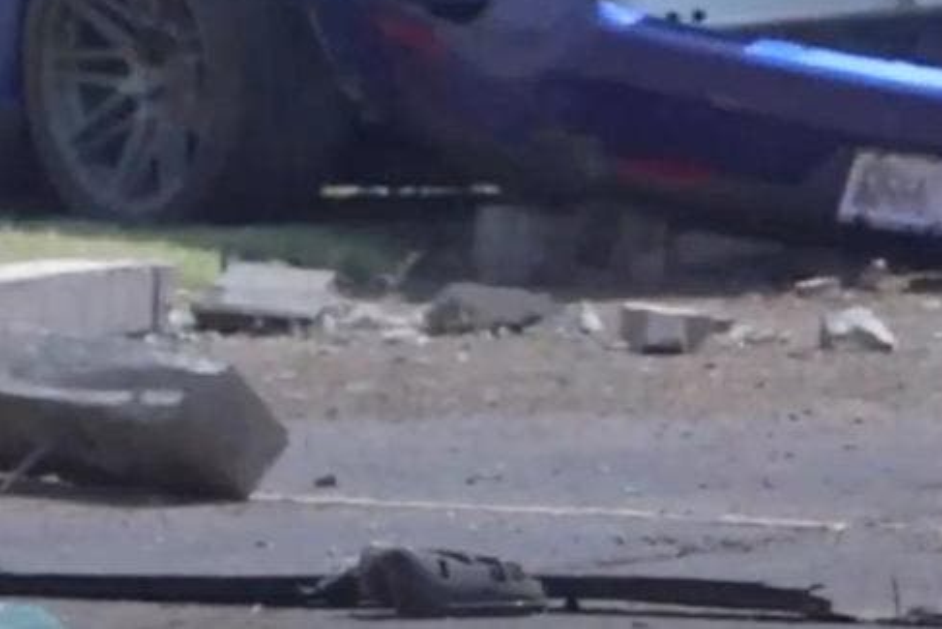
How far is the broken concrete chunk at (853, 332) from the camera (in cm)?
1656.2
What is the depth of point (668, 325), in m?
16.500
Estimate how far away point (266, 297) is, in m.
17.062
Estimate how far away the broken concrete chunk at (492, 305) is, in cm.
1696.9
